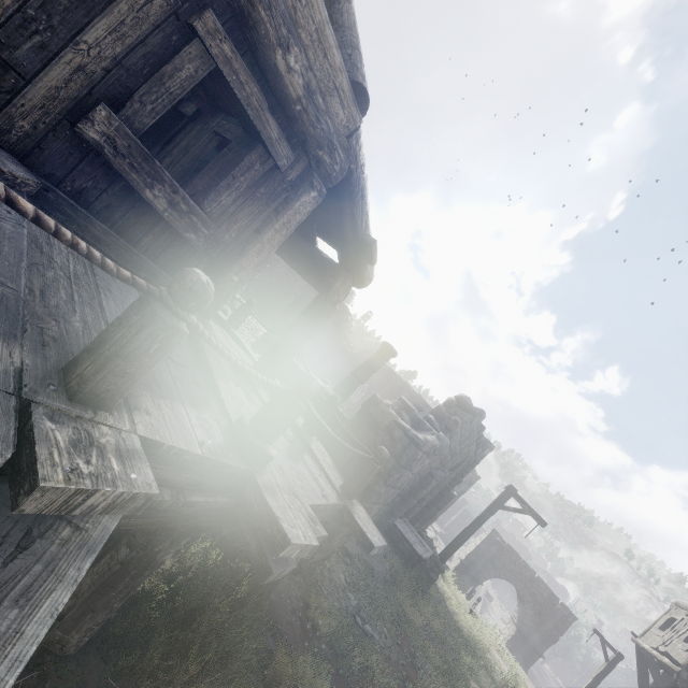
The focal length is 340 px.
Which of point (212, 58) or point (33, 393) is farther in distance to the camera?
point (212, 58)

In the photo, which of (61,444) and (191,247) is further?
(191,247)

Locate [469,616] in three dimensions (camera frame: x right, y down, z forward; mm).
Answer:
(5637, 12267, 15484)

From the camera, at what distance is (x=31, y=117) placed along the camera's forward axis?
2.45 meters

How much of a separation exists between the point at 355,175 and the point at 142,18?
255 centimetres

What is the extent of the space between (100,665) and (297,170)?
16.0 feet

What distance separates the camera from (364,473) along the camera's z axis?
4.55 m

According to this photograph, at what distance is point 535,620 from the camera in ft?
85.4

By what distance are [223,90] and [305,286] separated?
2817 cm

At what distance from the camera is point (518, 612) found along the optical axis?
90.9 feet

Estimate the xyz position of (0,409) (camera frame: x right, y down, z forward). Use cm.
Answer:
(-115, 22, 115)

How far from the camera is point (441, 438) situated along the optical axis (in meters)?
6.94

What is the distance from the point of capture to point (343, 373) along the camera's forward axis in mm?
40406

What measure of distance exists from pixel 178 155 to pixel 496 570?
1340 inches

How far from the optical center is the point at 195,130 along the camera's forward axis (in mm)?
5371

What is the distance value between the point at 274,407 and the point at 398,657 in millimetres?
7085

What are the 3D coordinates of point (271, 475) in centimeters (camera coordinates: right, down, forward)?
(-59, 106, 278)

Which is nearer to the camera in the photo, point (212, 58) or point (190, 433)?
point (190, 433)

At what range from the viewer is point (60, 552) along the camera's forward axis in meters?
1.31

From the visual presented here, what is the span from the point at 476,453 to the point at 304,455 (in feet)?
46.6

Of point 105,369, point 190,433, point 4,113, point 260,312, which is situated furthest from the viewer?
point 260,312

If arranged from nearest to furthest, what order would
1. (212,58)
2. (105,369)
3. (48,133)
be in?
1. (105,369)
2. (48,133)
3. (212,58)

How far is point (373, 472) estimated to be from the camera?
15.0 ft
